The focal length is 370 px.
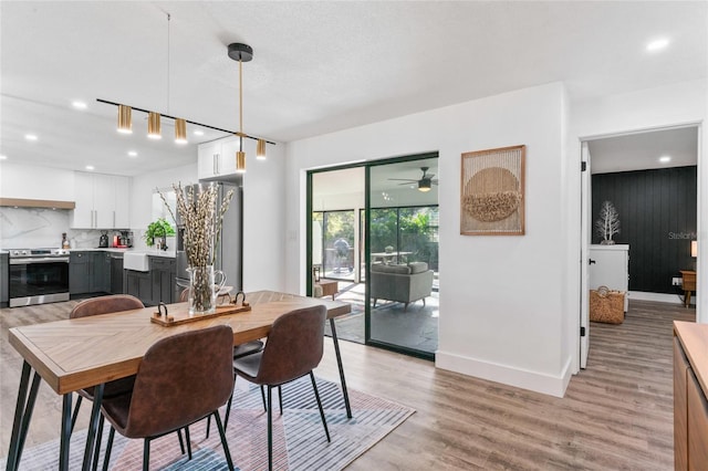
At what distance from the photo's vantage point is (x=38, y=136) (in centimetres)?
457

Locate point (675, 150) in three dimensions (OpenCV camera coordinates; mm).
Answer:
(4571, -1204, 5277)

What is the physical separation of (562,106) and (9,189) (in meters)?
8.05

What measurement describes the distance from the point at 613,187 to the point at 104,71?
7913 mm

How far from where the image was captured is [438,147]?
139 inches

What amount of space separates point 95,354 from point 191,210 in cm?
86

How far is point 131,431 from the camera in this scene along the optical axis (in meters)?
1.46

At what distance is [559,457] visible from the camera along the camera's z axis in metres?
2.10

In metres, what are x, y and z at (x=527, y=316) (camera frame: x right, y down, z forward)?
(1.42, 0.67, 3.04)

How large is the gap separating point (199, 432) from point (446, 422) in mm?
1592

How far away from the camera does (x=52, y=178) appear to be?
6.62m

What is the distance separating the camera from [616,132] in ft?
10.2

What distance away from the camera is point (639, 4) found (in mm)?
1918

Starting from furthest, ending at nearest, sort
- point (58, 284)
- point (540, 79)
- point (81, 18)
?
point (58, 284) → point (540, 79) → point (81, 18)

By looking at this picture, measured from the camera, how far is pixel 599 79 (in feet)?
9.24

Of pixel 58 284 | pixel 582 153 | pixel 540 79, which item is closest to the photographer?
pixel 540 79

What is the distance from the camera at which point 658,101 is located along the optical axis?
2934mm

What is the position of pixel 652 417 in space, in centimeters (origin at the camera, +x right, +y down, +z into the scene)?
(206, 126, 256)

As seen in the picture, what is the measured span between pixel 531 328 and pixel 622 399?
799 millimetres

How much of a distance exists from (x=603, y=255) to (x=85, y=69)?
22.5 feet

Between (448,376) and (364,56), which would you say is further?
(448,376)

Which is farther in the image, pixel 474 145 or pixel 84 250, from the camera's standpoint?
pixel 84 250

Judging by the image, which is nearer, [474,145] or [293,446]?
[293,446]
